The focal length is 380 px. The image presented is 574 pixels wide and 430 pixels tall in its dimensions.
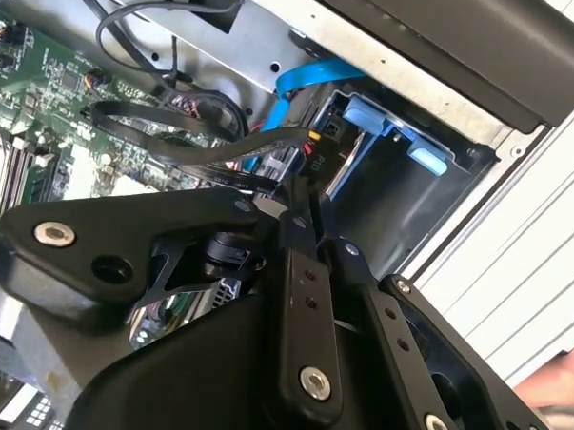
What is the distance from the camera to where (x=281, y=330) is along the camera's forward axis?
0.244ft

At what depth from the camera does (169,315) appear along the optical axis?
314 mm

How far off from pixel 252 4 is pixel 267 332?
16.9 cm

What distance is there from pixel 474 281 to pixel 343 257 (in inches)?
11.51

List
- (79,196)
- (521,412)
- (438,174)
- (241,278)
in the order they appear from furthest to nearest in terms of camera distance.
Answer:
1. (79,196)
2. (438,174)
3. (241,278)
4. (521,412)

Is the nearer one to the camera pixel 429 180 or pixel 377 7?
pixel 377 7

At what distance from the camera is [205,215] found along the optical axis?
0.100 m

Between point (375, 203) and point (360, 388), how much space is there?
179mm

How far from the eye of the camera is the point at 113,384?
0.188 ft

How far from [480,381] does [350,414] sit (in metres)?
0.038

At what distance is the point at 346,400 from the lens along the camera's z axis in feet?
0.240

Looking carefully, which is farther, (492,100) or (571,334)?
(571,334)

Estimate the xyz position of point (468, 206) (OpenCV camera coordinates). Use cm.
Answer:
(7.5, -0.3, 15.5)

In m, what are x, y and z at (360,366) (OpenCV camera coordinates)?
(0.016, 0.034, 0.083)

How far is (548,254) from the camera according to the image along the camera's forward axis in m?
0.339

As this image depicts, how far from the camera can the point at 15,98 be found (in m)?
0.300

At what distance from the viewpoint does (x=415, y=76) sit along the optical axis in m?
0.131

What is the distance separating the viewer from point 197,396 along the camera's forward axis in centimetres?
6.2

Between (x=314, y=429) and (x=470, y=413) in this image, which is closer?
(x=314, y=429)

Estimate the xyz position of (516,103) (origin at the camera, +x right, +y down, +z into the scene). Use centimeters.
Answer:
(8.1, -4.0, 13.1)

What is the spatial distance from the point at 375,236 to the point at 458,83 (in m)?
0.109

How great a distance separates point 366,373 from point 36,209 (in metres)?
0.076

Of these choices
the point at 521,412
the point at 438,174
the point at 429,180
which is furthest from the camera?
the point at 429,180
